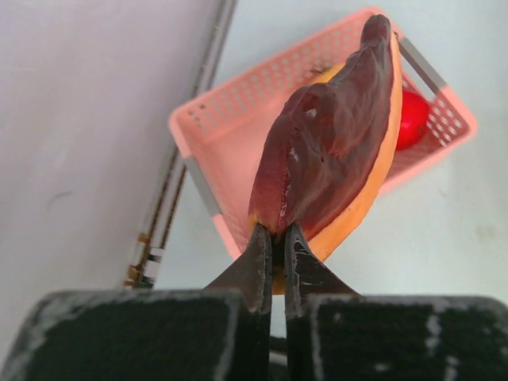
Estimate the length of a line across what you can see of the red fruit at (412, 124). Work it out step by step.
Actual size ≈ 6.0 cm
Endpoints: (410, 146), (417, 93)
Size in pixels = √((417 - 410)² + (146 - 93)²) = 53 px
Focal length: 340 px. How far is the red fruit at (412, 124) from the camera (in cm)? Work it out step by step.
Depth = focal length × actual size / size in pixels = 340 × 6.0 / 53 = 38.5 cm
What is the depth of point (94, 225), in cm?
41.5
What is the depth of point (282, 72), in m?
0.440
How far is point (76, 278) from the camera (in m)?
0.402
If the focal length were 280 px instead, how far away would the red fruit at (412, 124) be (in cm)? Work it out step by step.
Depth = focal length × actual size / size in pixels = 280 × 6.0 / 53 = 31.7 cm
